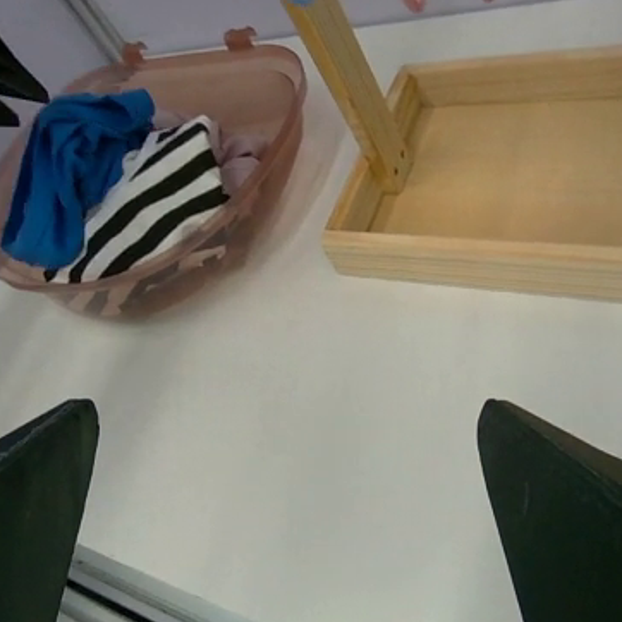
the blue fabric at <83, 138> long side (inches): 8.1
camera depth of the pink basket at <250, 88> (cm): 77.0
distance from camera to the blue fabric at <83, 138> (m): 0.718
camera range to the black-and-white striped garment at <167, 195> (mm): 683
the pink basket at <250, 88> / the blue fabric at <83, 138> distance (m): 0.196
